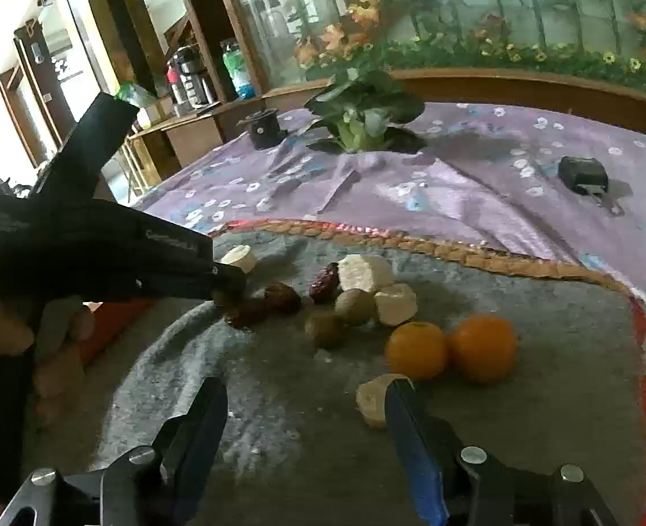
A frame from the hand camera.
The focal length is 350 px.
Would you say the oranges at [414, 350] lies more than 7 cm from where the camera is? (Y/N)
Y

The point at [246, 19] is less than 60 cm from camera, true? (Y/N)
N

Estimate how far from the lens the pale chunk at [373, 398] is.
about 15.8 cm

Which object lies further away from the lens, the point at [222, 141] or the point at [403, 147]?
the point at [222, 141]

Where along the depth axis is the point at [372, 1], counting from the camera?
about 106.5 cm

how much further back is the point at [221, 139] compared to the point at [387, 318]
about 138.6 cm

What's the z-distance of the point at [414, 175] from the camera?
about 37.2 cm

